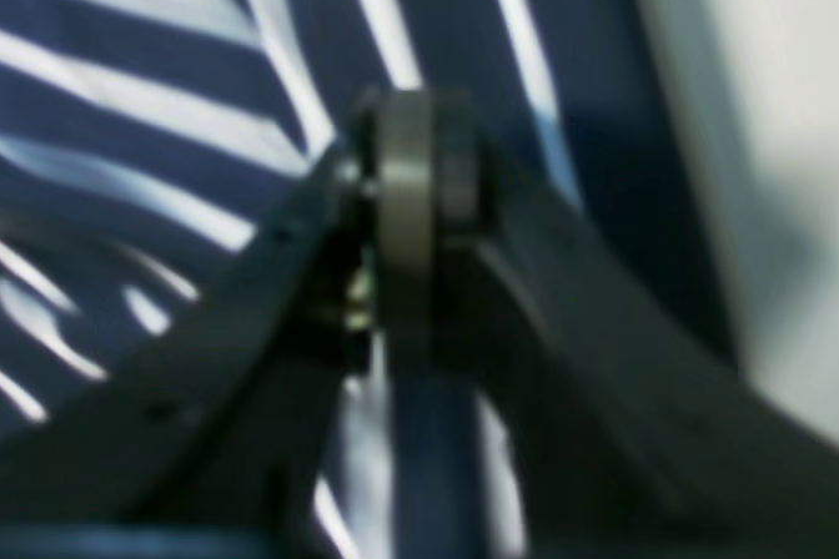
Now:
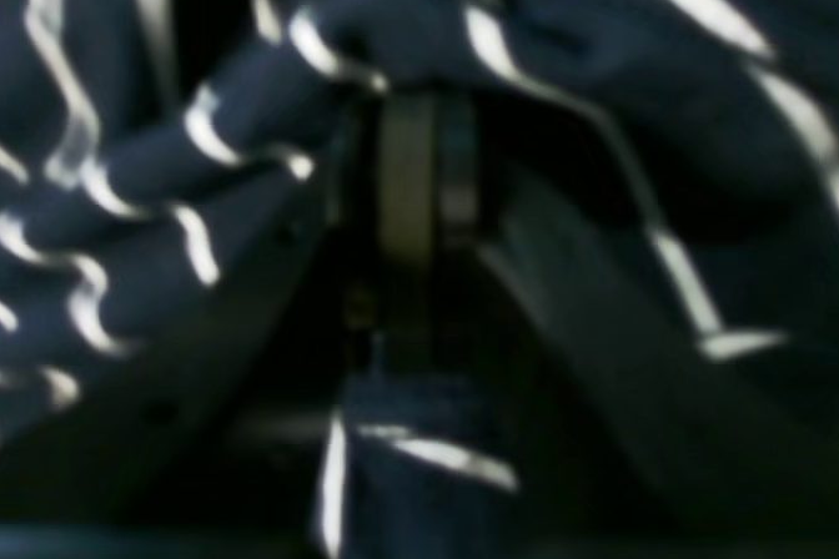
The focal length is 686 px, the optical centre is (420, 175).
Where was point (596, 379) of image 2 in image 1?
on the gripper
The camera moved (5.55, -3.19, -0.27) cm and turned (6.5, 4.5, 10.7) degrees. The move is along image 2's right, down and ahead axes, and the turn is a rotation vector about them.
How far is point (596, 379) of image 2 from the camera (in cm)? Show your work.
Match in image 1: it moves with the camera, so can't triangulate
Depth by eye ~ 6.2 cm
